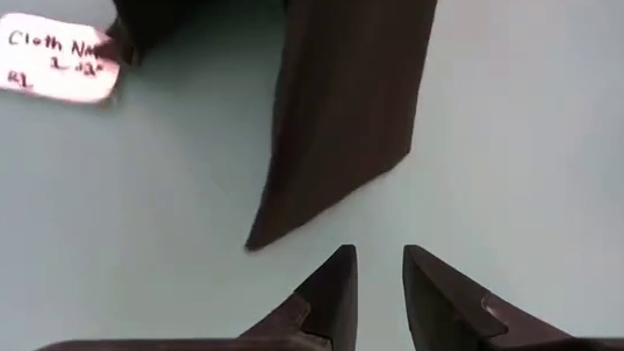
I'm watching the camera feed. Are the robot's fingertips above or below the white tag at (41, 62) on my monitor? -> Below.
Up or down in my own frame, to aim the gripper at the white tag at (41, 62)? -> Up.
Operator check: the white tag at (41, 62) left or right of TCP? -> Left.
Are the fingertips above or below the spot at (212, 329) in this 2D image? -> Above.
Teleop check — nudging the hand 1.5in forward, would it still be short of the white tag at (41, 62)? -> Yes.
